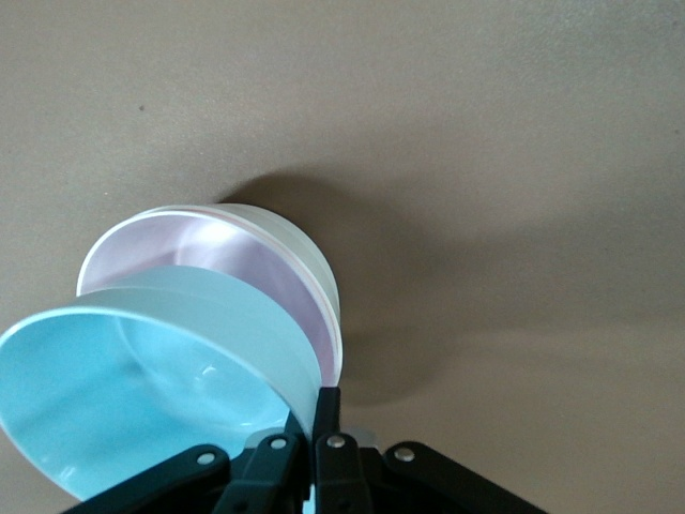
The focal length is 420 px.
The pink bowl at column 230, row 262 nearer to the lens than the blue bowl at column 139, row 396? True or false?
false

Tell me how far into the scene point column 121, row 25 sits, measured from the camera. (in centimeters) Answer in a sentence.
The camera is separated from point column 121, row 25 by 17.9 centimeters.

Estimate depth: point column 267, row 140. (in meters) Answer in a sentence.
The camera sees point column 267, row 140 at a depth of 0.184 meters.

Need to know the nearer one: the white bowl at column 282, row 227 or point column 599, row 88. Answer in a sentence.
Looking at the white bowl at column 282, row 227 and point column 599, row 88, the camera sits closer to point column 599, row 88.

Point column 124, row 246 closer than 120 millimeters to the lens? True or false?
false

